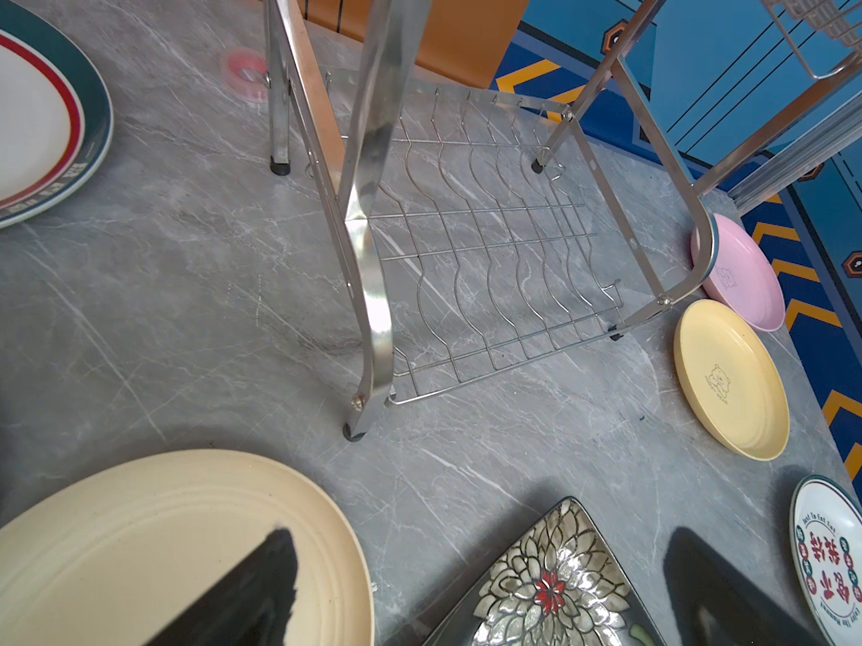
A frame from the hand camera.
Suppose two grippers wait at opposite side edges of the image. Which one, left or right, has the shorter reach to the round cream plate at <68, 589>?
Left.
Swinging the camera left or right: which one points it more at the round cream plate at <68, 589>?
Left.
Suppose the picture is shown in a mirror. Does the teal-rimmed plate at <30, 105> then appear on the right?
Yes.
